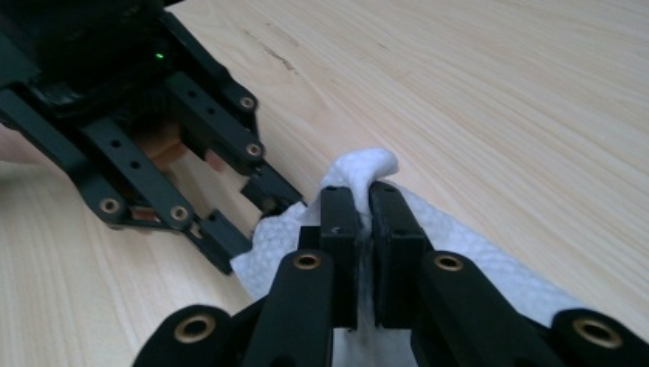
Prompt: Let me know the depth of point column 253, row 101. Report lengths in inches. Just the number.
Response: 6

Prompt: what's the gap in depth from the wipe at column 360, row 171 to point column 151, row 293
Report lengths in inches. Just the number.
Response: 3

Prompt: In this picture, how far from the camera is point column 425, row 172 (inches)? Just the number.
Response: 8

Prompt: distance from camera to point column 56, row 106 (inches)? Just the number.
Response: 4

